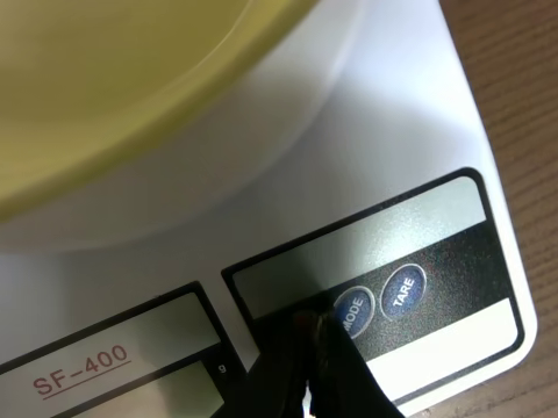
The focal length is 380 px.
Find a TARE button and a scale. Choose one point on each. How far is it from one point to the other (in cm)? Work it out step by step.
TARE button: pixel (403, 290), depth ≈ 9.7 cm
Scale: pixel (367, 231), depth ≈ 9.3 cm
Offset in the image plane ≈ 1.8 cm
Depth offset = 9.7 - 9.3 = 0.4 cm
Straight-line distance = sqrt(offset in the image plane^2 + depth offset^2) = sqrt(1.8^2 + 0.4^2) = 1.8 cm
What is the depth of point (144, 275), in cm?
8.7
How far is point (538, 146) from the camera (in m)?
0.12
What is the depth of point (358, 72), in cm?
8.7
